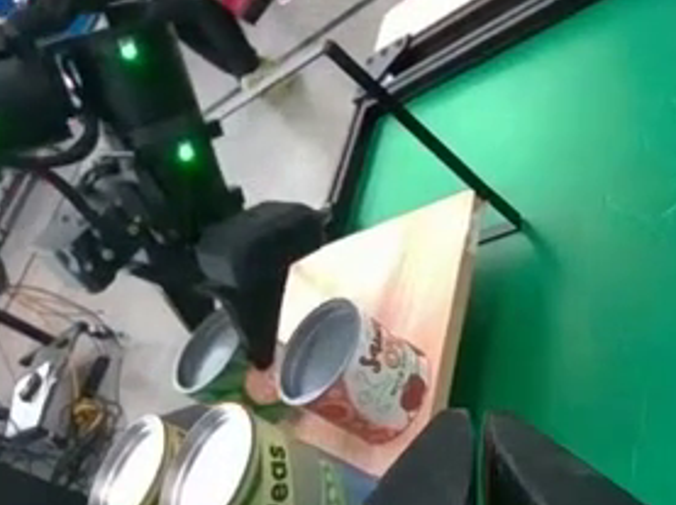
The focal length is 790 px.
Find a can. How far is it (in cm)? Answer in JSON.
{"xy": [352, 369], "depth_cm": 40.1}
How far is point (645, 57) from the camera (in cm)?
51.9
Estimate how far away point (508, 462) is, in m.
0.087
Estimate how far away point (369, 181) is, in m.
0.695
